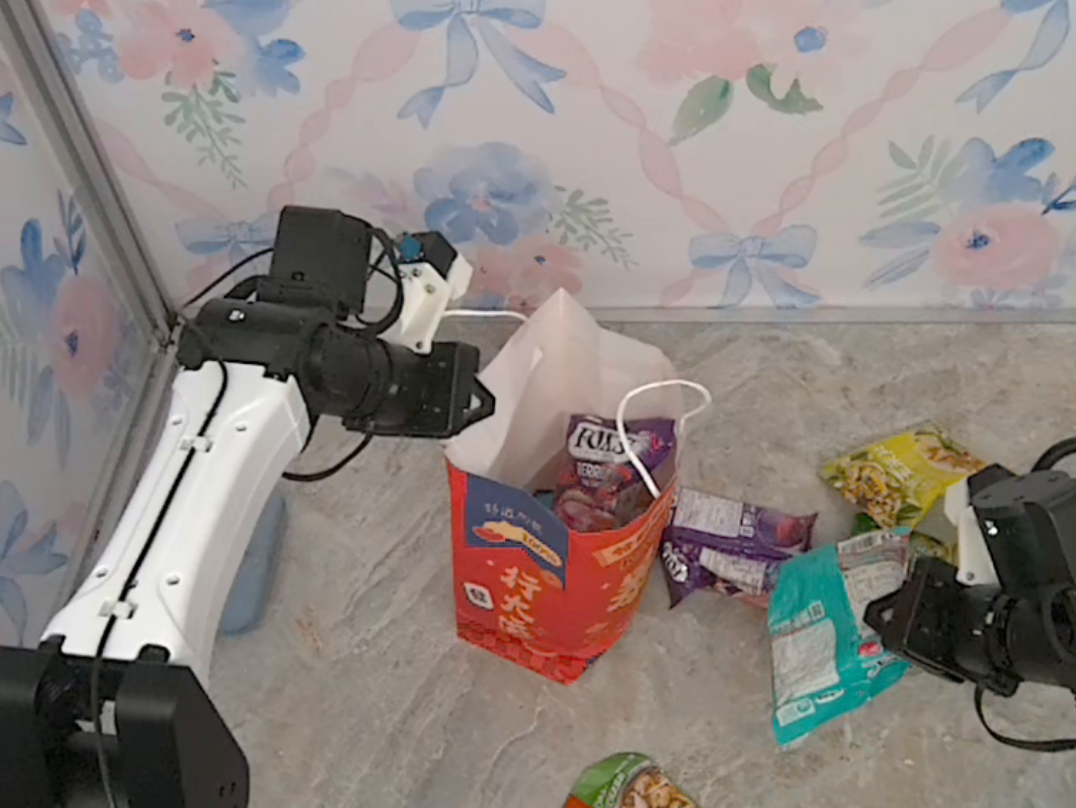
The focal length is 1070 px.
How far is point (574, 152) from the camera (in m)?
1.11
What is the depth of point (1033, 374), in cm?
118.7
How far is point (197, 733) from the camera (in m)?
0.46
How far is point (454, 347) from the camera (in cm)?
73.7
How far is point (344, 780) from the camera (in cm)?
89.1
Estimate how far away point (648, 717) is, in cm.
92.9
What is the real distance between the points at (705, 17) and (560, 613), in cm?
56.1
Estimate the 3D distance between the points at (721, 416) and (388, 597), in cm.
39.6
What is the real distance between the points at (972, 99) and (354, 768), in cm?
85.8
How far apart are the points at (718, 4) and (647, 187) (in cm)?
21.3
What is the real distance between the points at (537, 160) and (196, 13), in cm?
34.8
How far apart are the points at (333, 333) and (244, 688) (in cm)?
46.8
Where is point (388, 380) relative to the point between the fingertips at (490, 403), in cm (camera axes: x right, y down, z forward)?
-5.3, -1.2, -13.0
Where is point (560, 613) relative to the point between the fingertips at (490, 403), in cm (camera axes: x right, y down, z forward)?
5.4, 17.2, 3.4
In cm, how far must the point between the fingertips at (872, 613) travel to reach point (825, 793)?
18.9
